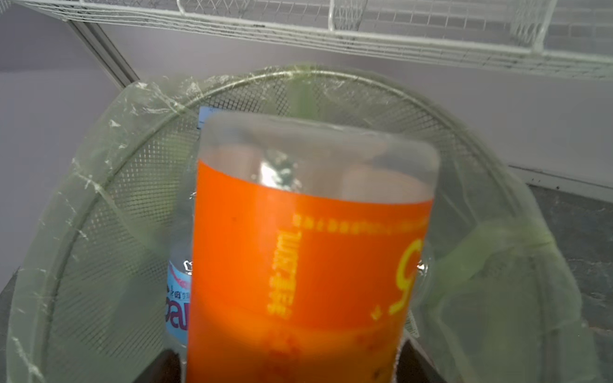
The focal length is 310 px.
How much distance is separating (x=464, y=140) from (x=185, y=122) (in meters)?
0.18

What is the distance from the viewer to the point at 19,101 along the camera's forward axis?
499 mm

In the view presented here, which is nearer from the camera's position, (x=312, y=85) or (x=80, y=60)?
(x=312, y=85)

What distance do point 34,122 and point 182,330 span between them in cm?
53.8

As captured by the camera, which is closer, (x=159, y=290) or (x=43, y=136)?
(x=159, y=290)

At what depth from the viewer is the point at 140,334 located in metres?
0.22

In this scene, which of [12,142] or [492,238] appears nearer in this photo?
[492,238]

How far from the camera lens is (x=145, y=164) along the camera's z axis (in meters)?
0.22

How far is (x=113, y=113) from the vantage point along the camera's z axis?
20.5cm

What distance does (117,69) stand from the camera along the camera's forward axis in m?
0.63

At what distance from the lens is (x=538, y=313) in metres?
0.14

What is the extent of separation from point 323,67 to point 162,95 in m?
0.11

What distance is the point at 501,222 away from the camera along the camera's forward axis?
0.16 meters

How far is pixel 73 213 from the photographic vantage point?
0.614ft

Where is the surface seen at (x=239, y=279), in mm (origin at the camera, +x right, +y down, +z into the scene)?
(-15, 18, 70)

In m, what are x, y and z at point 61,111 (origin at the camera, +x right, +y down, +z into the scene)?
(-0.464, -0.142, 0.564)

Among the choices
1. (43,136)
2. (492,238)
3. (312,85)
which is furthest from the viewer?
(43,136)

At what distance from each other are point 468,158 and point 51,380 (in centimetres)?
24.4

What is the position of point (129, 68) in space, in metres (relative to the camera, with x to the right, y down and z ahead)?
(-0.381, -0.246, 0.647)

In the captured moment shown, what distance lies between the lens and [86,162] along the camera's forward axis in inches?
7.64

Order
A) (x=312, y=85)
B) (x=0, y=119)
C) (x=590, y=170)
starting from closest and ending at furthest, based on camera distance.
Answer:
(x=312, y=85)
(x=590, y=170)
(x=0, y=119)

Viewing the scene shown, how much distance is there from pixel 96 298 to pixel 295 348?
0.616 ft

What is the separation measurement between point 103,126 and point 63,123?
0.50 metres
